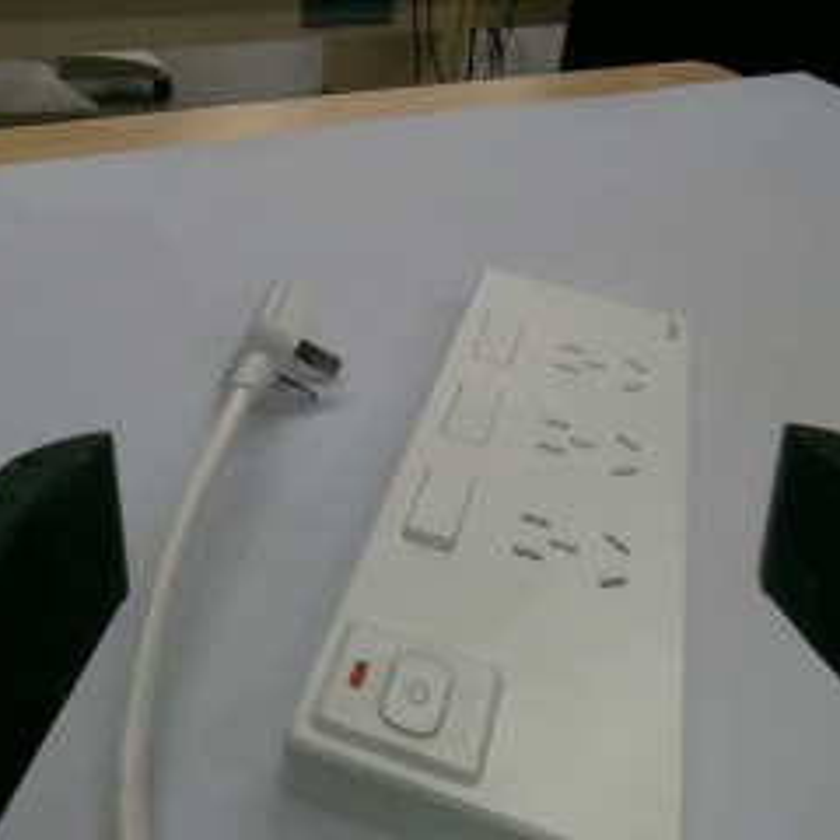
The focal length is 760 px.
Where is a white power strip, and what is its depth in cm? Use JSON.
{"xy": [491, 715], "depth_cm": 16.8}
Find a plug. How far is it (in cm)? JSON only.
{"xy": [274, 341], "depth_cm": 25.2}
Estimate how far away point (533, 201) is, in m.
0.42
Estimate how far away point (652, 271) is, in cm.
38.0
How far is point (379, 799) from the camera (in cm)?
16.5
